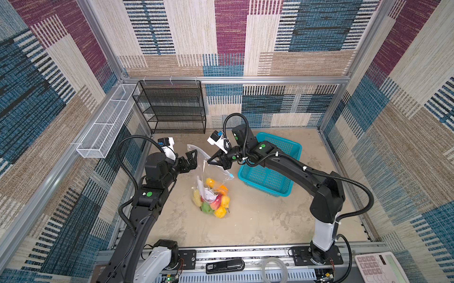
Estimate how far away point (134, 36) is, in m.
0.796
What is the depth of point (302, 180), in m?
0.523
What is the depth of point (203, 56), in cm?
87.3
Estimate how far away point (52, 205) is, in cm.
57.6
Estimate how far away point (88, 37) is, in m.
0.733
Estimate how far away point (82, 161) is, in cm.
70.0
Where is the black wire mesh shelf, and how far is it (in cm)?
(164, 104), 110.3 cm
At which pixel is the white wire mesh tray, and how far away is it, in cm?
(98, 139), 72.4 cm
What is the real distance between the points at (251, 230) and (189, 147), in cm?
47.5
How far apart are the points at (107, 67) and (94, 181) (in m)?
0.538
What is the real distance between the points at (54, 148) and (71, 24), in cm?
45.7
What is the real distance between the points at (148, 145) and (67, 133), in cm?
57.4
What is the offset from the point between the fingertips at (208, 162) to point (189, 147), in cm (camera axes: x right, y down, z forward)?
-8.8, -6.2, 5.0
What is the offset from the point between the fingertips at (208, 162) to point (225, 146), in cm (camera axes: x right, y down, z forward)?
7.3, -6.6, -7.2
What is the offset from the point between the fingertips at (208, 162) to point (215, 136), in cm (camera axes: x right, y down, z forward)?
3.7, -10.5, -8.0
